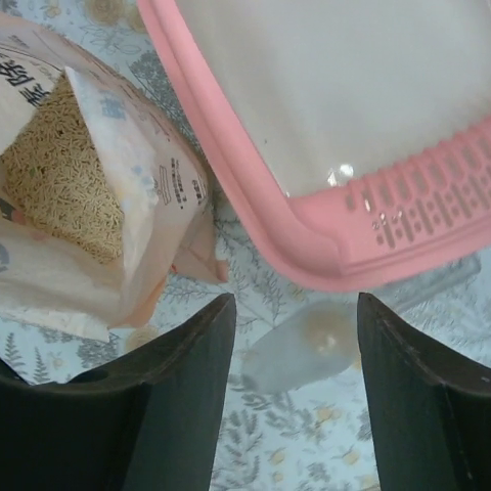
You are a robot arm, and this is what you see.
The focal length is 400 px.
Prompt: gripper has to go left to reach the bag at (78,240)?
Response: Yes

